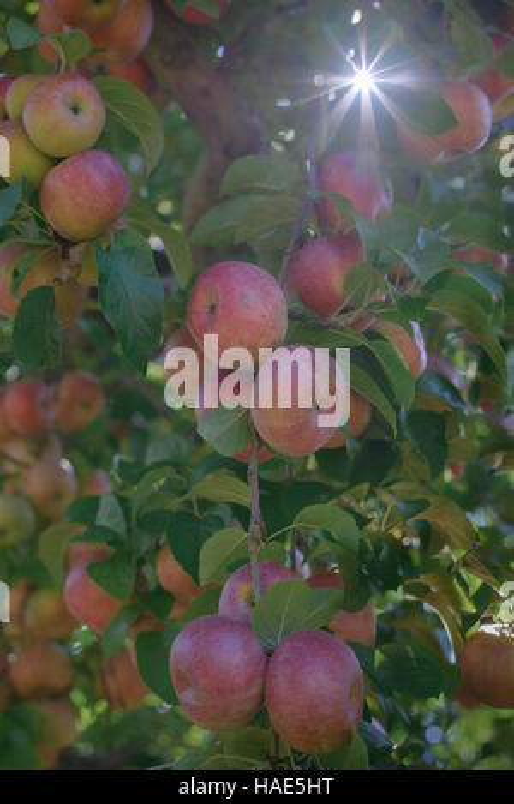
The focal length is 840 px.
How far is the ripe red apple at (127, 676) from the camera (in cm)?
178.7
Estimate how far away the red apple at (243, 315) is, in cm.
93.4
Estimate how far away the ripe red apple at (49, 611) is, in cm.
192.8
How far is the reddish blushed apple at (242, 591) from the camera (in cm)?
89.4
